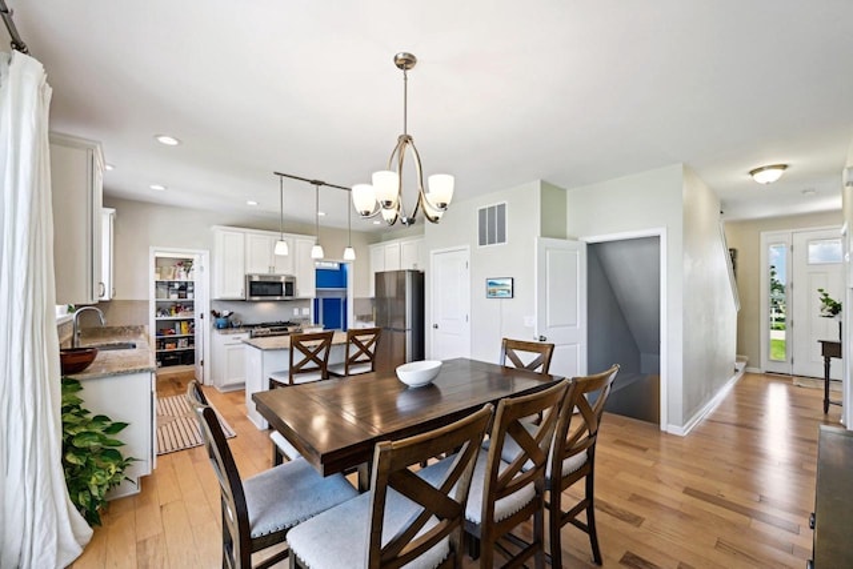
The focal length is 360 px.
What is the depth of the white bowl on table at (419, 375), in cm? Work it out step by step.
Edge pixels: (395, 373), (442, 363)
True size ≈ 27.5 cm
Apparent size = √((442 - 395)² + (373 - 363)²) = 48 px
Depth = focal length · true size / apparent size = 360 · 27.5 / 48 = 206.2 cm
